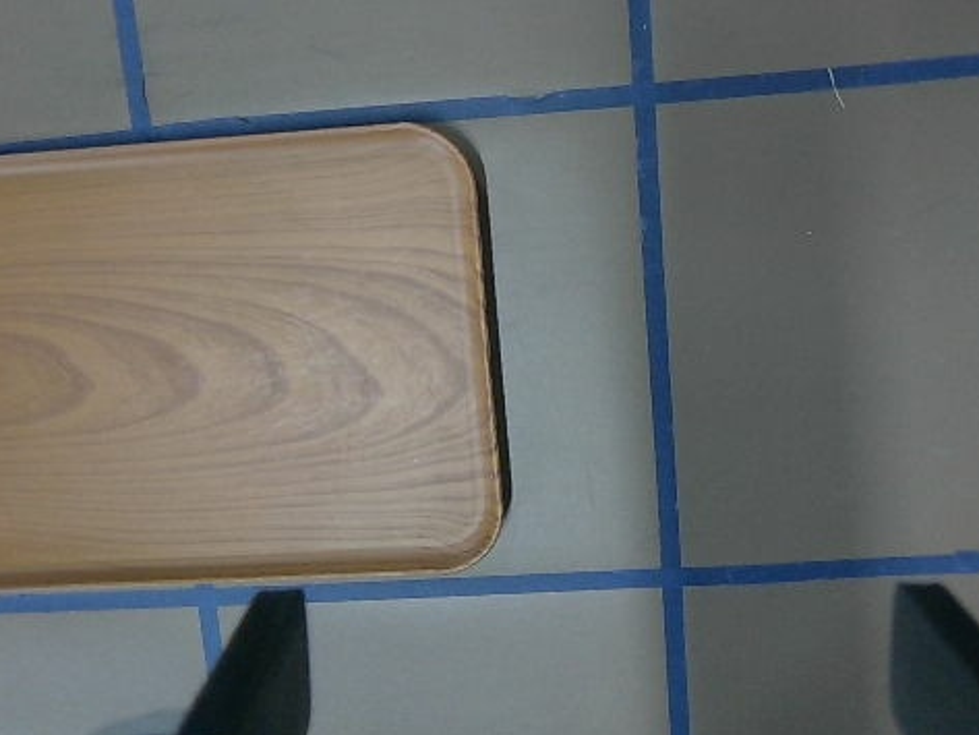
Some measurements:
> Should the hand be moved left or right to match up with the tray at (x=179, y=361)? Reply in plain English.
Left, I think.
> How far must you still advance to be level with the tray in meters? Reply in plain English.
About 0.322m.
